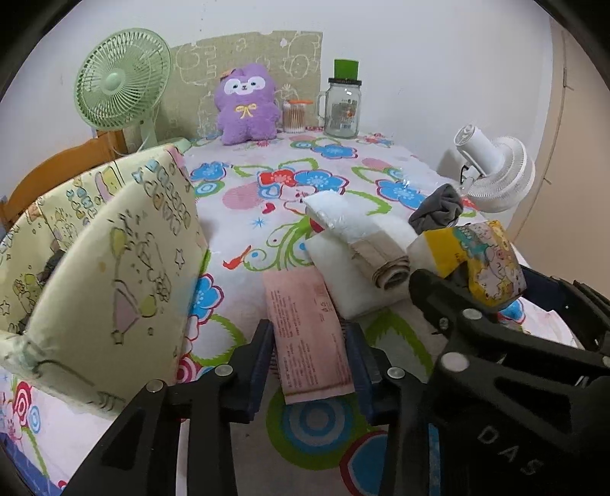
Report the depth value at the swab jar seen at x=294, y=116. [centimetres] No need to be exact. 46 centimetres
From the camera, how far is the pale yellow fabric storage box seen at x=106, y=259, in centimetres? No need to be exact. 6 centimetres
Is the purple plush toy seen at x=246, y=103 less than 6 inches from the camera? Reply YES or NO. NO
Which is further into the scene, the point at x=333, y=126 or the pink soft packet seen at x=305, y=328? The point at x=333, y=126
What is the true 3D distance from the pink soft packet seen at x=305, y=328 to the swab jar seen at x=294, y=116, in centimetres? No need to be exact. 50 centimetres
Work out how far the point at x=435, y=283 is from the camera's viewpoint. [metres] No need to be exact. 0.09 metres
